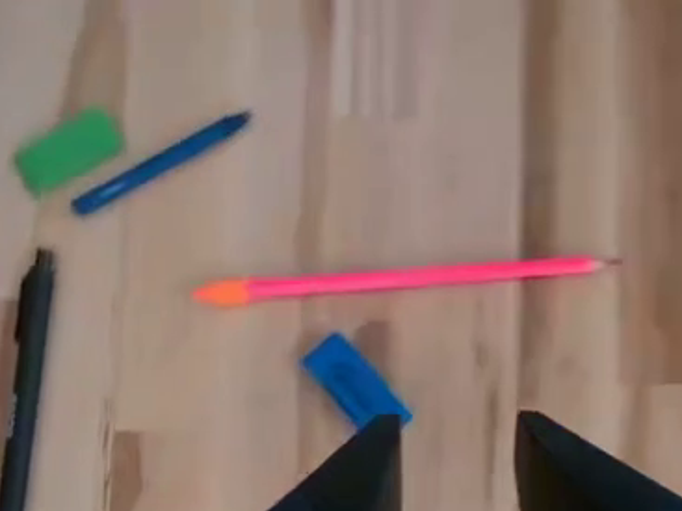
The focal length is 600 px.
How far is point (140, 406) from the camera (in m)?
0.26
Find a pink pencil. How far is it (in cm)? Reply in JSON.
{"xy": [398, 279], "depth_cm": 26.5}
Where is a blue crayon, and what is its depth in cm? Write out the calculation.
Pixel: (160, 164)
Opposite edges: (75, 211), (249, 114)
Size in the image = √((249 - 75)² + (211 - 114)²) = 199 px
Real size ≈ 8.9 cm
Distance from the camera = focal length · real size / size in the image = 600 · 8.9 / 199 = 26.8 cm
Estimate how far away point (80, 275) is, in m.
0.27
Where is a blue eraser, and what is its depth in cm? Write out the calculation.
Pixel: (357, 378)
Opposite edges: (336, 407), (377, 370)
Size in the image = √((377 - 336)² + (407 - 370)²) = 55 px
Real size ≈ 2.4 cm
Distance from the camera = focal length · real size / size in the image = 600 · 2.4 / 55 = 26.2 cm
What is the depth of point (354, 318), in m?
0.27
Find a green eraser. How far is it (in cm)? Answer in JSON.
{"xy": [69, 151], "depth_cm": 27.0}
